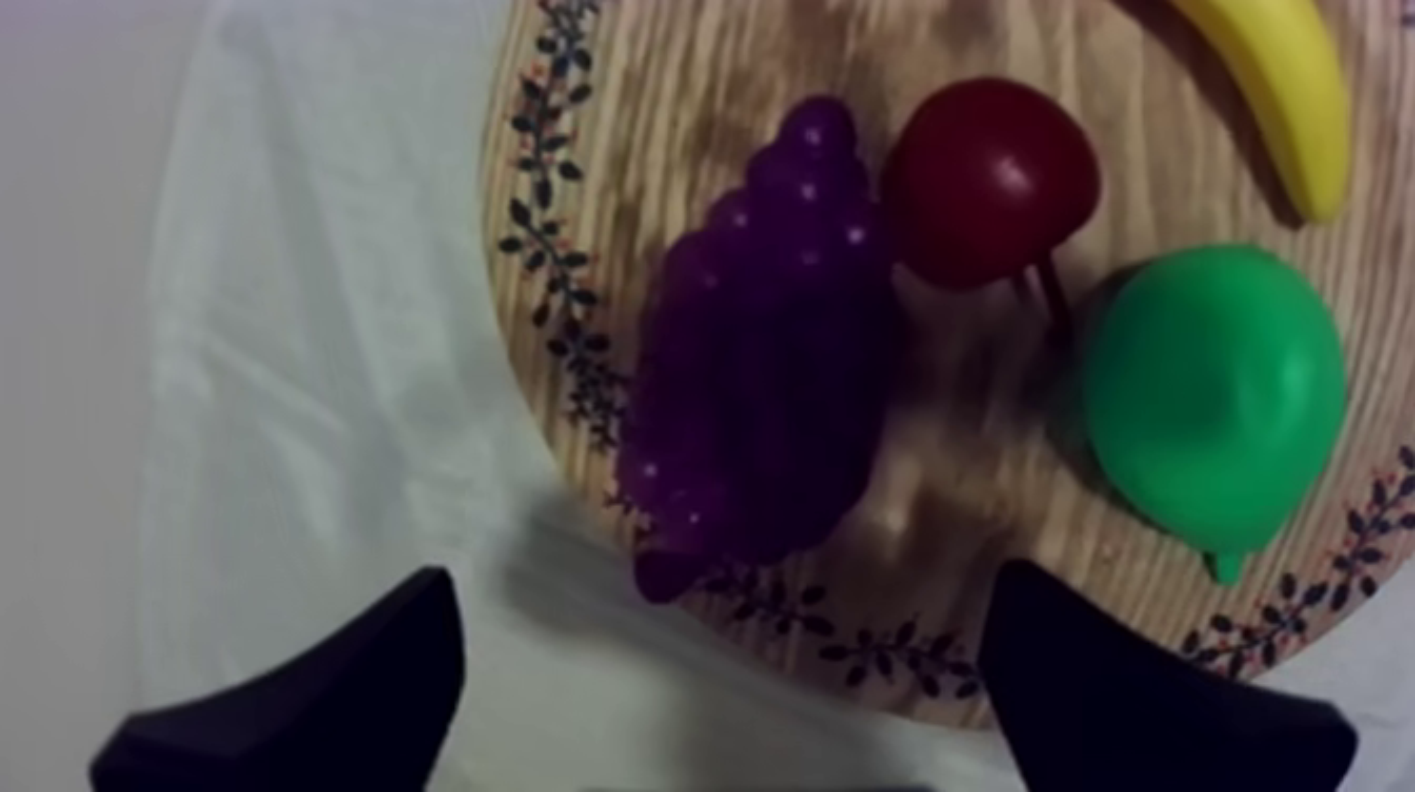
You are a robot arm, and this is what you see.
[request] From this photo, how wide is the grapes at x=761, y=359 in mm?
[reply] 67 millimeters
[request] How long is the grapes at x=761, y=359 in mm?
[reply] 125 millimeters
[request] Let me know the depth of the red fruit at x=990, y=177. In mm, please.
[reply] 169 millimeters
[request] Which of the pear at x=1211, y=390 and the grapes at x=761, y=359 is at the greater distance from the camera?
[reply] the grapes
